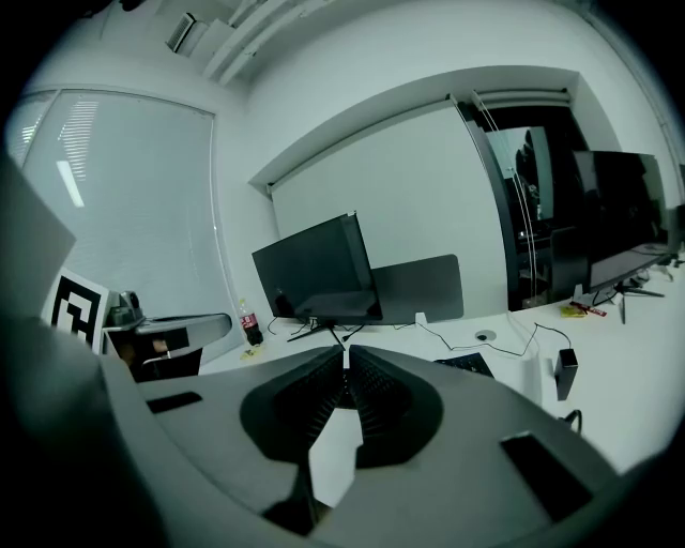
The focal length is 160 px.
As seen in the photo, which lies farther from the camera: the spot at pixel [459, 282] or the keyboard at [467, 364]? The spot at pixel [459, 282].
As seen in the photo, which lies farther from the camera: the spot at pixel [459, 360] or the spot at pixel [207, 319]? The spot at pixel [459, 360].
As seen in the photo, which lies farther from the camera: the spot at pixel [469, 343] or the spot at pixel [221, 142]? The spot at pixel [221, 142].
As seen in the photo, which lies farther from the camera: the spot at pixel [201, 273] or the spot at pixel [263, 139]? The spot at pixel [263, 139].
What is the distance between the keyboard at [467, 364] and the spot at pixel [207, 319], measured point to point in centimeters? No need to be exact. Roughly 49 centimetres.
